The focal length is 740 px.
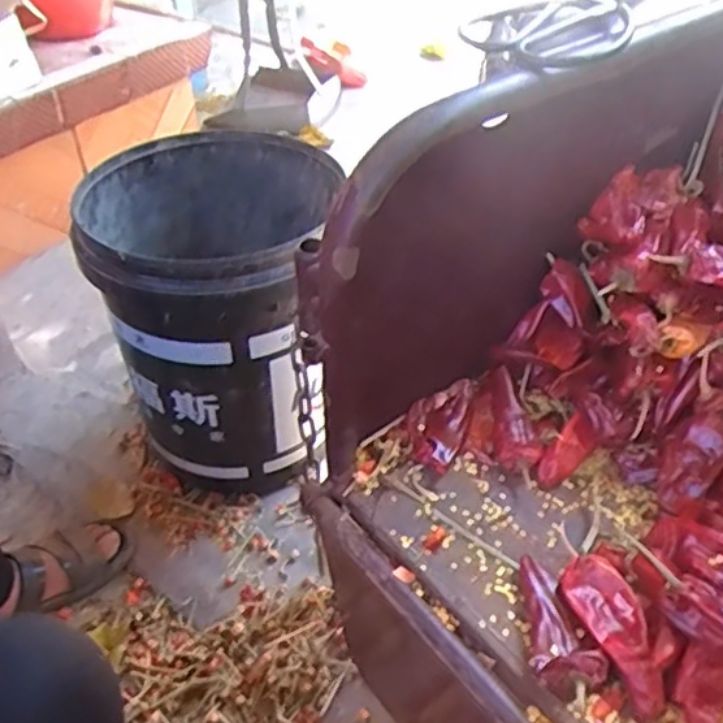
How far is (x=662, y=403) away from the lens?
47.7 centimetres

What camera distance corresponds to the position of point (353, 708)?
2.565ft

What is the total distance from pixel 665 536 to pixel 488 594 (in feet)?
0.33

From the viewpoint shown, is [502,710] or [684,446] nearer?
[502,710]

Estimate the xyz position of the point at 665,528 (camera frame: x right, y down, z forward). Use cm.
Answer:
(16.7, 9.2, 40.8)

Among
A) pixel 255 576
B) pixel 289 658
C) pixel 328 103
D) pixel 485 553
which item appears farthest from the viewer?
pixel 328 103

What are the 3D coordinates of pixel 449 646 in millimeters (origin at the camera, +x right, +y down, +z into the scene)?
(47, 152, 395)

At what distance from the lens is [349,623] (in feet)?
2.80

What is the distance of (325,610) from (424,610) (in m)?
0.45

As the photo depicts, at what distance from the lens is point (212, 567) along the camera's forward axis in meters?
0.91

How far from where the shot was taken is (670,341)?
0.46 m

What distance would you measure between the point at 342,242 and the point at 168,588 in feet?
2.23

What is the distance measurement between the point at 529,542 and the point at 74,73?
1144 mm

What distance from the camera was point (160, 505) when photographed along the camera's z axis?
3.145 feet

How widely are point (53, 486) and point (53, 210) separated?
602mm

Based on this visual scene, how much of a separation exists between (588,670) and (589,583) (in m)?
0.05

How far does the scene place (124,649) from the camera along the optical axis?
84.6 cm

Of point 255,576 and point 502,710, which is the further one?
point 255,576

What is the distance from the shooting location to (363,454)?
47.8cm

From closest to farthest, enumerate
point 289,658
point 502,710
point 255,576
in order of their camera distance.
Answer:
point 502,710 < point 289,658 < point 255,576

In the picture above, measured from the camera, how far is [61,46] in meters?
1.25

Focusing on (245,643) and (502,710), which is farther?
(245,643)

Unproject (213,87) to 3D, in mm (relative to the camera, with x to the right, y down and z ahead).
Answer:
(-377, -698, 1897)
